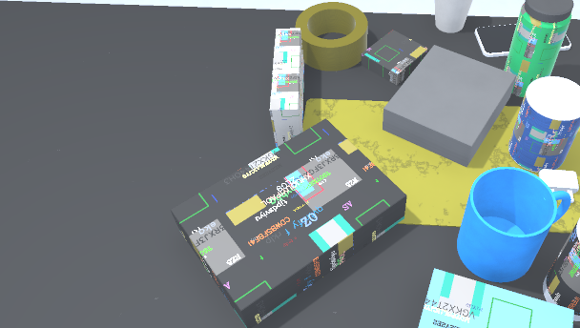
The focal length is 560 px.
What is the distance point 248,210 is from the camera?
65.7cm

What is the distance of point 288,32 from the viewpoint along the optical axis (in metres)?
0.813

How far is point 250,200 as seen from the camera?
26.19 inches

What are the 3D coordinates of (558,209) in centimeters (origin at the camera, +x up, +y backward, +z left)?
(-5.2, -62.1, -30.9)

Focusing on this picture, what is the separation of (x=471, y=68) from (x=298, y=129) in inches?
10.51

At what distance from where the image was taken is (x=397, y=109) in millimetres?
743

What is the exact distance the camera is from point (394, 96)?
75.8 centimetres

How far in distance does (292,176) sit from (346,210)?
82 mm

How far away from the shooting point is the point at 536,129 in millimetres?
655

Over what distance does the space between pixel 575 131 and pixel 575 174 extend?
0.068 meters

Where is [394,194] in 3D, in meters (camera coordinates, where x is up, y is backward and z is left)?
(-0.037, -0.650, -0.123)

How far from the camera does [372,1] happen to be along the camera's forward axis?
2114mm

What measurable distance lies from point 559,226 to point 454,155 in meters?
0.156

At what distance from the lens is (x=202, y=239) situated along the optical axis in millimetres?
639

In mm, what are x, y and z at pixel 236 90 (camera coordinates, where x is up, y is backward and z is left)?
(114, -861, 82)

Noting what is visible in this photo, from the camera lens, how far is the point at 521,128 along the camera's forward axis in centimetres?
68.1
